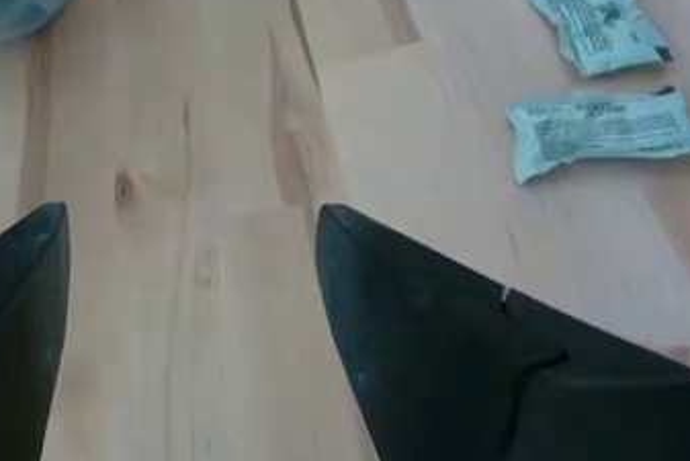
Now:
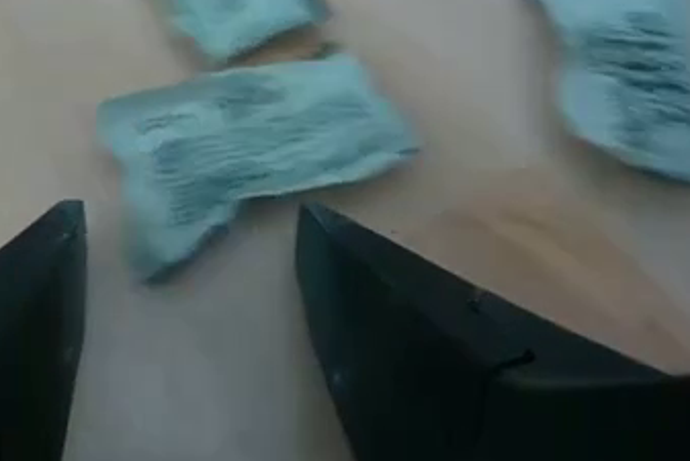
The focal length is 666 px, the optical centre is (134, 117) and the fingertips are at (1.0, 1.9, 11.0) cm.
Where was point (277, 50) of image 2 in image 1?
[629, 77]
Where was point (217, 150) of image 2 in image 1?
[574, 129]
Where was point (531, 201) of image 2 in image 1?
out of view
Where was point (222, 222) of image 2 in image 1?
[566, 163]
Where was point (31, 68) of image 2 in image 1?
[474, 67]
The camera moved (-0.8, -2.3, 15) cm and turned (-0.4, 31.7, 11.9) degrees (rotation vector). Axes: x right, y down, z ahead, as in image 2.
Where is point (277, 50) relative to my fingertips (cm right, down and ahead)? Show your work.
Same point in image 1: (629, 77)
Lens distortion: too large to triangulate
Depth by eye ≈ 13.4 cm
Right of the camera = (x - centre x) · depth / focal length = (277 - 134) · 13.4 / 666 = 2.9 cm
Down from the camera = (y - centre y) · depth / focal length = (50 - 117) · 13.4 / 666 = -1.3 cm
From the fingertips = (right, down, depth) - fingertips = (2.9, -1.3, 13.4) - (1.0, 1.9, 11.0) = (1.9, -3.2, 2.4) cm
If I closed now, would that point be between the fingertips? no
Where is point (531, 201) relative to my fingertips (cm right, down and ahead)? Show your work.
Same point in image 1: out of view, so can't triangulate
Depth by eye ≈ 11.7 cm
Right of the camera = (x - centre x) · depth / focal length = (531 - 134) · 11.7 / 666 = 7.0 cm
Down from the camera = (y - centre y) · depth / focal length = (201 - 117) · 11.7 / 666 = 1.5 cm
From the fingertips = (right, down, depth) - fingertips = (7.0, 1.5, 11.7) - (1.0, 1.9, 11.0) = (6.0, -0.4, 0.7) cm
If I closed now, would that point be between the fingertips? no
